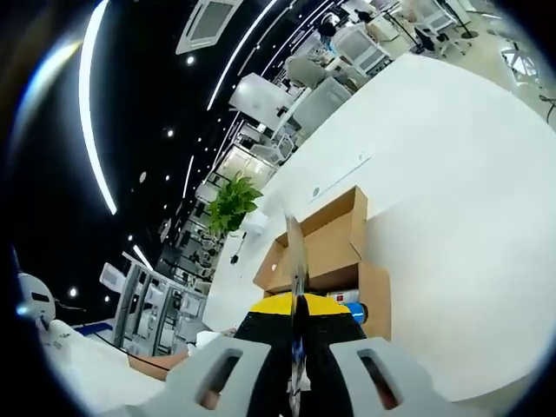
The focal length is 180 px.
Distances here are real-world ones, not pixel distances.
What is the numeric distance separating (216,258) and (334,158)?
580.4cm

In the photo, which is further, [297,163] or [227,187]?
[297,163]

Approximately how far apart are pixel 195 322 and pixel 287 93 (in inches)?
226.64

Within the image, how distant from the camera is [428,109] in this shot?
1.083 ft

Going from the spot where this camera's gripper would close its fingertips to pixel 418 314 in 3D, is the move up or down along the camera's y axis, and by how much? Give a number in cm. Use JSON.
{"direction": "down", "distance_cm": 9.6}

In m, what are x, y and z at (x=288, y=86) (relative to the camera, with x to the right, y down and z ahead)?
(-0.121, -3.883, 4.660)

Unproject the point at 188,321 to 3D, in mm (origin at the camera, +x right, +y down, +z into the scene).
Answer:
(-1306, 1373, 1728)

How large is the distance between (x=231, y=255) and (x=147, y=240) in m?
3.58

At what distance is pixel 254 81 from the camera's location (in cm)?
425.9

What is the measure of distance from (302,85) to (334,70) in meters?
0.68

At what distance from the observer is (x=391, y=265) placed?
285mm

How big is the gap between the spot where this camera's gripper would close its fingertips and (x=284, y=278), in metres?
0.29

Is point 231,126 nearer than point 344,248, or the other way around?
point 344,248

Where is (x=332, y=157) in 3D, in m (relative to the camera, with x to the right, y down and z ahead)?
(0.158, -0.220, 0.699)

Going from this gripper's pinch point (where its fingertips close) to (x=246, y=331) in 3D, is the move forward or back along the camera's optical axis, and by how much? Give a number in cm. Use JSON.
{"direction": "back", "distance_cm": 6.4}

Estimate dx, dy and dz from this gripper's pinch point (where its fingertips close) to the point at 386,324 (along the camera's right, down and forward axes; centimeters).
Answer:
(13.0, 11.4, 8.5)

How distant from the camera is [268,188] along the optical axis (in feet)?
4.48

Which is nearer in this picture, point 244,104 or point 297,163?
point 297,163

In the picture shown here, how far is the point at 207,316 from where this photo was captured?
129.2 centimetres

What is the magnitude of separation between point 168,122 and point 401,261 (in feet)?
12.98

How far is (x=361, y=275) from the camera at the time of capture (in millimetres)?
229

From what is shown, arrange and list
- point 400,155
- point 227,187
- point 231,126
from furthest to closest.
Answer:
point 231,126
point 227,187
point 400,155

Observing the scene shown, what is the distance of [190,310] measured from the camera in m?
1.90

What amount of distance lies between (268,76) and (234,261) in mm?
5831

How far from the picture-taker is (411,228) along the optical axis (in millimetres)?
282

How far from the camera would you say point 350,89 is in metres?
2.44

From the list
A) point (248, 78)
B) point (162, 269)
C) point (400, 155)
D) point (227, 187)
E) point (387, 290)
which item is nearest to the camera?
point (387, 290)
